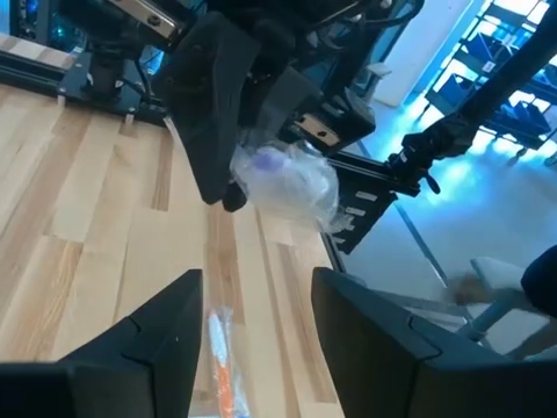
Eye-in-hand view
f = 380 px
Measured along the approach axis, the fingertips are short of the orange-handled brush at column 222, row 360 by 18.6 cm.
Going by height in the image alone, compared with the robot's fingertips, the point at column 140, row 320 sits lower.
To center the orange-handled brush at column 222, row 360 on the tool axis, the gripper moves 1.6 cm to the left and 19.4 cm down.
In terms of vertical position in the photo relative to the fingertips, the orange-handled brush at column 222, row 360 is further down.
